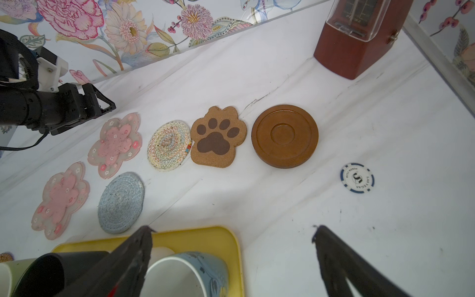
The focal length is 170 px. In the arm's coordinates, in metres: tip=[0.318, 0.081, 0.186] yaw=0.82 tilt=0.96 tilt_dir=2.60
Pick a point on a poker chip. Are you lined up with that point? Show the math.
Poker chip: at (357, 176)
Going straight down, the gripper lands at: (263, 231)
Gap right in the image ~ 0.139 m
Gap up in the image ~ 0.064 m
Image right, in the arm's axes = (cos(yaw), sin(yaw)) = (cos(0.82), sin(0.82)) = (0.682, 0.731)
Image up, in the arm's axes = (-sin(yaw), cos(yaw)) = (-0.731, 0.682)
Move = gap right * image right + gap up * image up = 0.139 * (0.682, 0.731) + 0.064 * (-0.731, 0.682) = (0.048, 0.145) m
Target = tip + move = (0.318, 0.081) + (0.048, 0.145) = (0.366, 0.226) m
Length of the move = sqrt(0.048**2 + 0.145**2) = 0.153 m
Lined up (within 0.02 m)? 0.153 >= 0.02, so no
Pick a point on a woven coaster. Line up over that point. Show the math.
Woven coaster: at (121, 202)
Going straight down, the gripper lands at: (263, 231)
Gap right in the image ~ -0.272 m
Gap up in the image ~ 0.047 m
Image right, in the arm's axes = (cos(yaw), sin(yaw)) = (cos(0.82), sin(0.82)) = (0.682, 0.731)
Image up, in the arm's axes = (-sin(yaw), cos(yaw)) = (-0.731, 0.682)
Move = gap right * image right + gap up * image up = -0.272 * (0.682, 0.731) + 0.047 * (-0.731, 0.682) = (-0.220, -0.167) m
Target = tip + move = (0.318, 0.081) + (-0.220, -0.167) = (0.098, -0.086) m
Length of the move = sqrt((-0.220)**2 + (-0.167)**2) = 0.276 m
Already lined up (within 0.02 m)? 0.276 >= 0.02, so no
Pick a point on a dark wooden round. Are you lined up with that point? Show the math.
Dark wooden round: at (284, 134)
Going straight down, the gripper lands at: (263, 231)
Gap right in the image ~ 0.050 m
Gap up in the image ~ 0.138 m
Image right, in the arm's axes = (cos(yaw), sin(yaw)) = (cos(0.82), sin(0.82)) = (0.682, 0.731)
Image up, in the arm's axes = (-sin(yaw), cos(yaw)) = (-0.731, 0.682)
Move = gap right * image right + gap up * image up = 0.050 * (0.682, 0.731) + 0.138 * (-0.731, 0.682) = (-0.067, 0.131) m
Target = tip + move = (0.318, 0.081) + (-0.067, 0.131) = (0.251, 0.212) m
Length of the move = sqrt((-0.067)**2 + 0.131**2) = 0.147 m
Lined up (within 0.02 m)? 0.147 >= 0.02, so no
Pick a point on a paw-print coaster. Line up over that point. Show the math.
Paw-print coaster: at (218, 131)
Going straight down, the gripper lands at: (263, 231)
Gap right in the image ~ -0.072 m
Gap up in the image ~ 0.164 m
Image right, in the arm's axes = (cos(yaw), sin(yaw)) = (cos(0.82), sin(0.82)) = (0.682, 0.731)
Image up, in the arm's axes = (-sin(yaw), cos(yaw)) = (-0.731, 0.682)
Move = gap right * image right + gap up * image up = -0.072 * (0.682, 0.731) + 0.164 * (-0.731, 0.682) = (-0.169, 0.059) m
Target = tip + move = (0.318, 0.081) + (-0.169, 0.059) = (0.149, 0.140) m
Length of the move = sqrt((-0.169)**2 + 0.059**2) = 0.179 m
Already lined up (within 0.02 m)? 0.179 >= 0.02, so no
